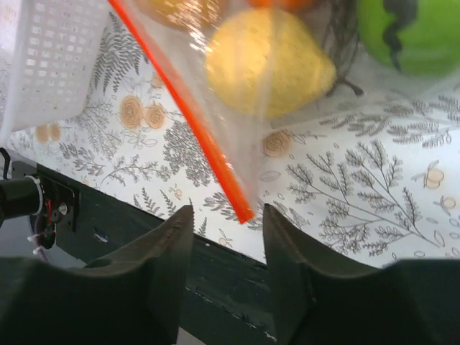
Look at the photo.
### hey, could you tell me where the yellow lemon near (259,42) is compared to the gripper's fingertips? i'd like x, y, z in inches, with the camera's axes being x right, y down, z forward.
(0.7, -3.9, 0.7)

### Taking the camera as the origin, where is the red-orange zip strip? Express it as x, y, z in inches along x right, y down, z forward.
(-1.1, -1.8, 8.2)

